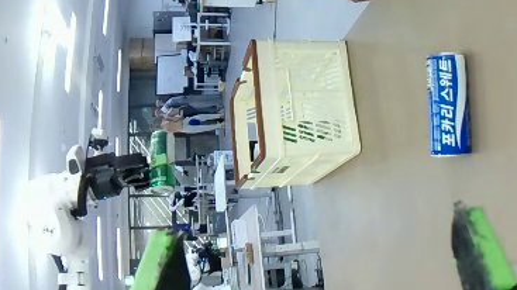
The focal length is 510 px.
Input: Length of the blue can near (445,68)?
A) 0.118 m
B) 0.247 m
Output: A
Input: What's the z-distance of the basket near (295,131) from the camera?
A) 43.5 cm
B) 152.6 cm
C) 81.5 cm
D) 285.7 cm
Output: C
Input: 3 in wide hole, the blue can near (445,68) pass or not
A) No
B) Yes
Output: B
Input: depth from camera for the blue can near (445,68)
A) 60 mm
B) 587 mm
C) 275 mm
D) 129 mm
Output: B
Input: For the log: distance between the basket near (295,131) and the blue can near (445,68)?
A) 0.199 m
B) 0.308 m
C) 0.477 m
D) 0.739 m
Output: B
